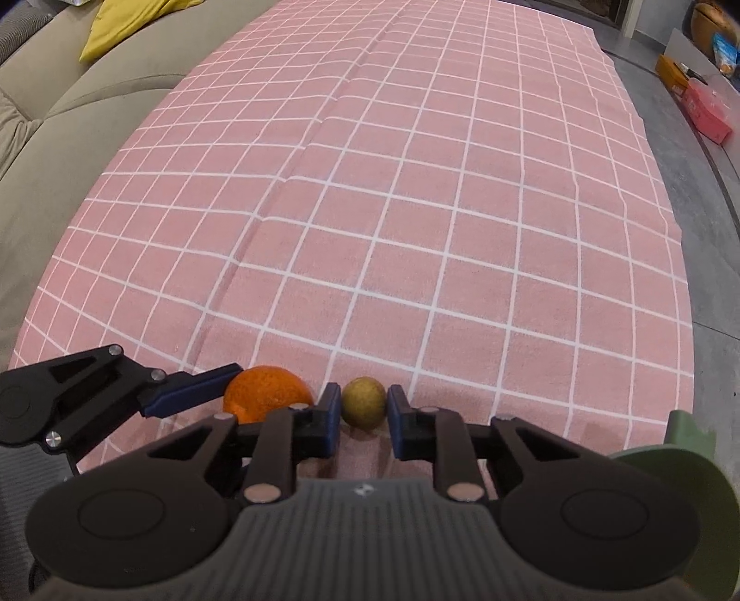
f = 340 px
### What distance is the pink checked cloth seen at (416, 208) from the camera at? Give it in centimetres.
~22.9cm

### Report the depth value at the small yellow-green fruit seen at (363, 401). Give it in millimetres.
~146mm

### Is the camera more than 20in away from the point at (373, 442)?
no

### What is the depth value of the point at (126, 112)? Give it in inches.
~15.2in

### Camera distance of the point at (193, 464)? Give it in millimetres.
~62mm

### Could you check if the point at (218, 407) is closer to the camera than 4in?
no

